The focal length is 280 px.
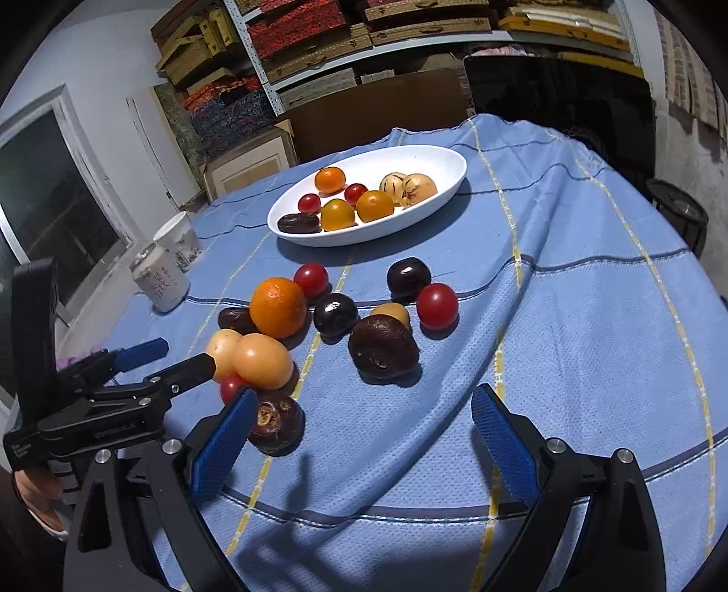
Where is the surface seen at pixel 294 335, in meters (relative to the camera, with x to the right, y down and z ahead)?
(-0.058, 0.021, 0.222)

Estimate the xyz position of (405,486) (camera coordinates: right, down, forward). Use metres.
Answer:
(0.020, 0.091, 0.123)

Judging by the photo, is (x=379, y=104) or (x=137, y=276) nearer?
(x=137, y=276)

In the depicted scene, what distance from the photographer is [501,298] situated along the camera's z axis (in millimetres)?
161

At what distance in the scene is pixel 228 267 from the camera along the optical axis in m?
0.348

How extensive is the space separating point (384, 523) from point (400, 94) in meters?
1.356

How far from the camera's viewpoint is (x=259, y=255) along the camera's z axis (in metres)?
0.339

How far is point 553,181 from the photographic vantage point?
0.227 m

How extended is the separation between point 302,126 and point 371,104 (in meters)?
0.350

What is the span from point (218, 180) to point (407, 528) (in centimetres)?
172.8

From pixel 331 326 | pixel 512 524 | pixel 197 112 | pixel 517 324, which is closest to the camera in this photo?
pixel 512 524

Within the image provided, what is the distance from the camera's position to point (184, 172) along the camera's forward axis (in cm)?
125.3

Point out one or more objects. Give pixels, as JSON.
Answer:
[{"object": "brown water chestnut", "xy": [275, 424]}]

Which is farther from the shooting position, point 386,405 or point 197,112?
point 197,112

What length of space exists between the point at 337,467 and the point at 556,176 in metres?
0.340

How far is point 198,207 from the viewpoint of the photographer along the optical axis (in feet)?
4.578

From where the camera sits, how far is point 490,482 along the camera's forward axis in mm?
110

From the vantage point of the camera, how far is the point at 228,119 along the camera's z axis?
1189 mm
